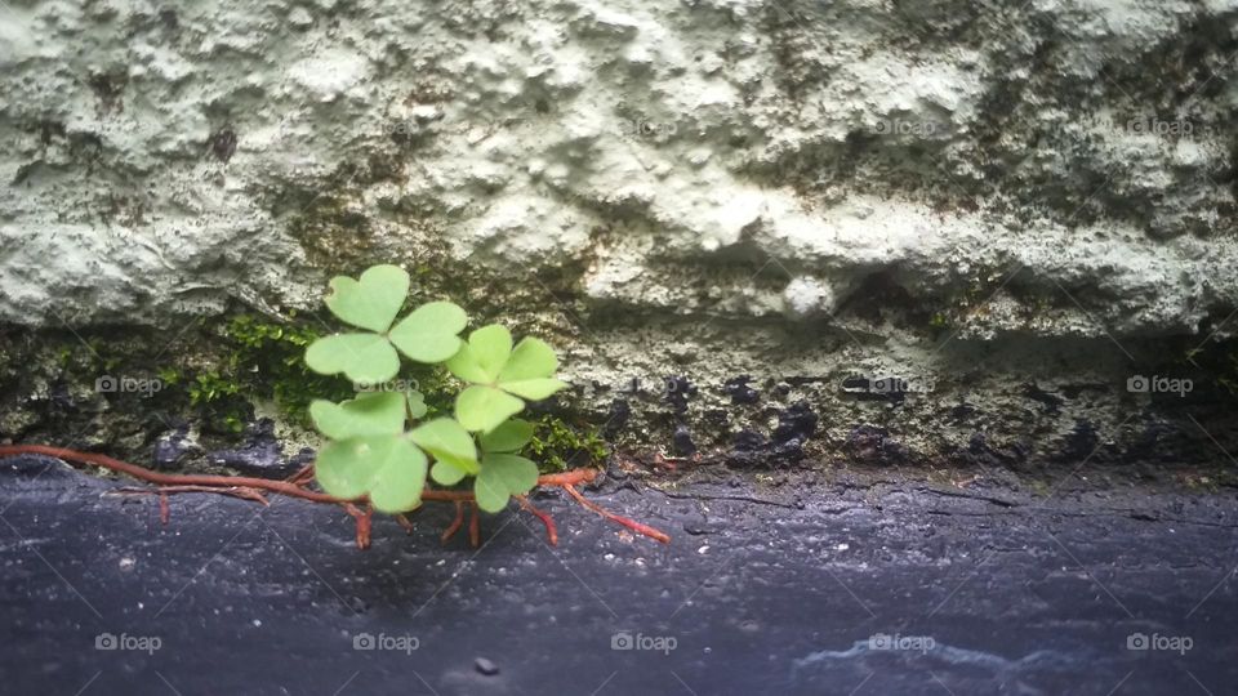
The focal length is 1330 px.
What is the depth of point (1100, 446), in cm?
15.5
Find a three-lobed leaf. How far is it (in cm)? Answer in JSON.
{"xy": [501, 377], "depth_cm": 13.7}
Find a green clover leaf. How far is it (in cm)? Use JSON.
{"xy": [378, 319], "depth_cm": 13.6}
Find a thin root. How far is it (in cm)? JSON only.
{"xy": [618, 517], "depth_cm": 14.5}
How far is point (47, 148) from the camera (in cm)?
14.3
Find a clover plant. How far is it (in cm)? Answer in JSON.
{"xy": [393, 418], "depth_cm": 13.2}
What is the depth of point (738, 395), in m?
0.152
